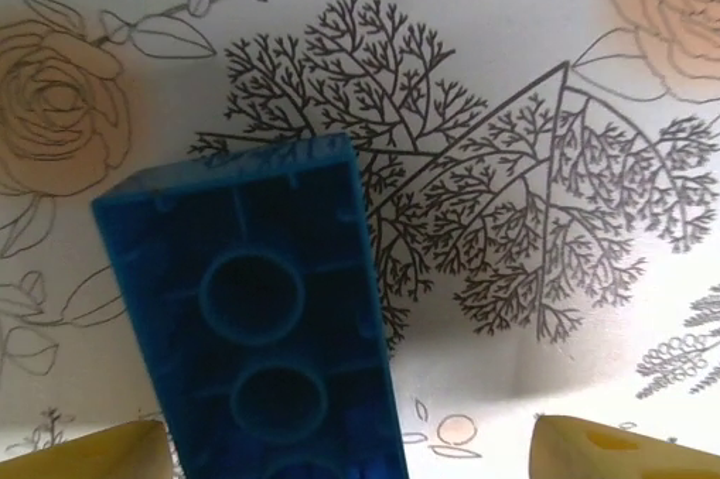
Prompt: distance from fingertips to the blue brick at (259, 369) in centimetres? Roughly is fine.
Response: 3

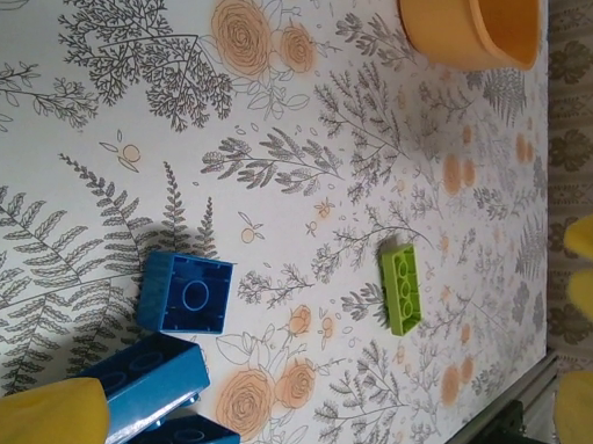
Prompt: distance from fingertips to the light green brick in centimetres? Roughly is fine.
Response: 25

